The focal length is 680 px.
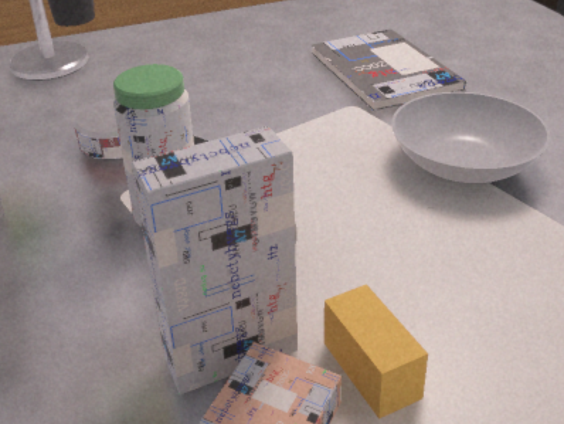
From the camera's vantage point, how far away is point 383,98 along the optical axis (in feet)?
2.615

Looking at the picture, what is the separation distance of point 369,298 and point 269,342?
77 mm

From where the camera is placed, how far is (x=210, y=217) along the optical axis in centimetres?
41.1

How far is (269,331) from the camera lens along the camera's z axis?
491mm

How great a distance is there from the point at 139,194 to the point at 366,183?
0.321 m

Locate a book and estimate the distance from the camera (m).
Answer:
(386, 68), 0.860 m

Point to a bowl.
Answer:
[469,135]

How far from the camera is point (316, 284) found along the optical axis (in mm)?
572

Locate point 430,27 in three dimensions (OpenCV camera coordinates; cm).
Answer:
(21.6, -27.1, 99.2)

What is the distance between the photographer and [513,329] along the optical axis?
530mm

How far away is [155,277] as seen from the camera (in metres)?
0.443

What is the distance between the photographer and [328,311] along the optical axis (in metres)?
0.495

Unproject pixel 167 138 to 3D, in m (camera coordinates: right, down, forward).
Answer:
(-0.096, -0.062, 0.565)

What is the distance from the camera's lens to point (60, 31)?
2.673 meters
